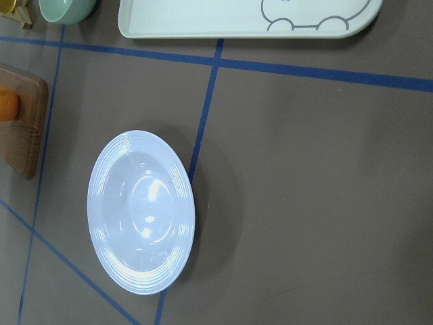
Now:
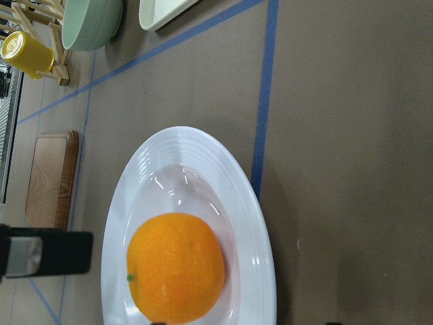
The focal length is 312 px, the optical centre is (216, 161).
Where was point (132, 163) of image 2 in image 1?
[114, 142]
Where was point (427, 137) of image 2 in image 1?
[263, 174]
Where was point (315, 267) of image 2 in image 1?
[213, 218]
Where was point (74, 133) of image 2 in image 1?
[43, 83]
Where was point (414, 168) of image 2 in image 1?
[257, 185]
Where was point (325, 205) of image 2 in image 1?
[222, 191]
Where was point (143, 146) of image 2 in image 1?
[123, 134]
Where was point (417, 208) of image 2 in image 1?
[254, 202]
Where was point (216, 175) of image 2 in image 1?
[171, 168]
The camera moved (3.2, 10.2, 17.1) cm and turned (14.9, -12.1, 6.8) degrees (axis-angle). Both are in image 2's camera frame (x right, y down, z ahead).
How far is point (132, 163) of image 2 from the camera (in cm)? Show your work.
Match in image 1: (114, 142)
Lens distortion: small
With the camera's turn undone = (114, 142) rotated by (-14.9, 12.1, -6.8) degrees = (185, 231)
Disparity in y = 231 − 163 = 68 px
Pixels from centre = 231 − 161 = 70 px
Depth = (focal length × move down − pixels from centre × move ahead) / disparity = (312 × 10.2 − 70 × 17.1) / 68 = (3182.4 − 1197) / 68 = 1985.4 / 68 = 29.2 cm
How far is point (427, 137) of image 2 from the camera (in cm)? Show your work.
Match in image 1: (263, 174)
Lens distortion: small
With the camera's turn undone = (263, 174) rotated by (-14.9, 12.1, -6.8) degrees = (344, 251)
Disparity in y = 251 − 137 = 114 px
Pixels from centre = 251 − 161 = 90 px
Depth = (focal length × move down − pixels from centre × move ahead) / disparity = (312 × 10.2 − 90 × 17.1) / 114 = (3182.4 − 1539) / 114 = 1643.4 / 114 = 14.4 cm
